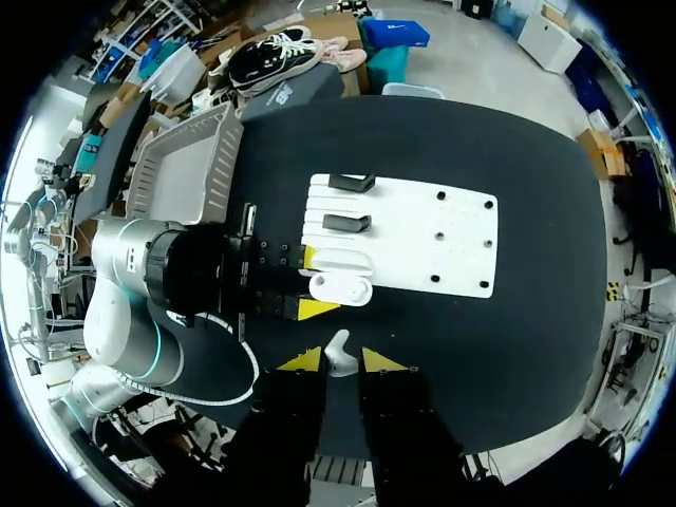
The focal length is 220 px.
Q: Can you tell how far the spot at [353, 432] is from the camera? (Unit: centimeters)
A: 32.5 cm
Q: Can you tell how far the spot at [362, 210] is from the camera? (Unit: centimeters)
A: 31.8 cm
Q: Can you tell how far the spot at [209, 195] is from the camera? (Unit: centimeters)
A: 31.0 cm
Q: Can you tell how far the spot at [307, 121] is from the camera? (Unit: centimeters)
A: 34.6 cm
